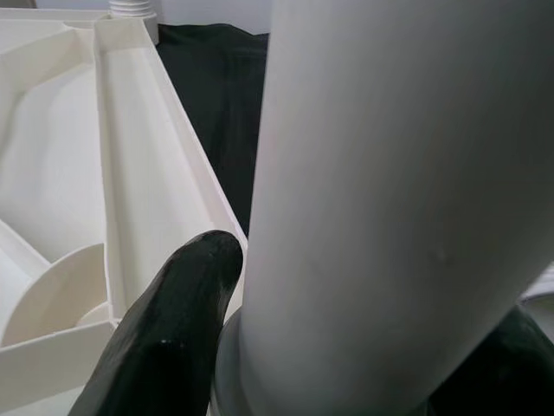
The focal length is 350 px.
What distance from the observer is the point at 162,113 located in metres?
0.29

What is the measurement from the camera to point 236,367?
0.07 meters

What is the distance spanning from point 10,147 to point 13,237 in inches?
4.35

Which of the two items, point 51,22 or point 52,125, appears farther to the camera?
point 51,22

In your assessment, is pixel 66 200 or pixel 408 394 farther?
pixel 66 200

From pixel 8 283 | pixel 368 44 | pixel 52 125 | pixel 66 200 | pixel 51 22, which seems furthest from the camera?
pixel 51 22

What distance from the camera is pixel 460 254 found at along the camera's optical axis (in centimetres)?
5.0

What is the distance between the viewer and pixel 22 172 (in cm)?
21.7

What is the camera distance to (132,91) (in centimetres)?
32.5

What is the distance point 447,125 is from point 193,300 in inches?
1.96

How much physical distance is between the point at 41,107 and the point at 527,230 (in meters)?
0.35

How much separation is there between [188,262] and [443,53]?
2.21 inches

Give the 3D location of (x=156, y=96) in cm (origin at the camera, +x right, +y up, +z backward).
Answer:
(-11.0, 9.8, -31.7)

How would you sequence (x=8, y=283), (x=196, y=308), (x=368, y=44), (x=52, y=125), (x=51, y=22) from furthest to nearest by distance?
1. (x=51, y=22)
2. (x=52, y=125)
3. (x=8, y=283)
4. (x=196, y=308)
5. (x=368, y=44)

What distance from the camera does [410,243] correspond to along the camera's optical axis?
0.05m

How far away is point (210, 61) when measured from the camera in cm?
45.3

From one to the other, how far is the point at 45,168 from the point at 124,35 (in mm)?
253

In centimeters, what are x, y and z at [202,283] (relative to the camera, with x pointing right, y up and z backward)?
(-1.4, -1.5, -6.7)

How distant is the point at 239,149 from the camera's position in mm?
290

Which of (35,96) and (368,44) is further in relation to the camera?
(35,96)

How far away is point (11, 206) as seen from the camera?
0.18 m

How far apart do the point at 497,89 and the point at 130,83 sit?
0.36 metres

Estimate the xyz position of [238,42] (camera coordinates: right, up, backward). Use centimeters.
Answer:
(-4.9, 21.2, -45.6)
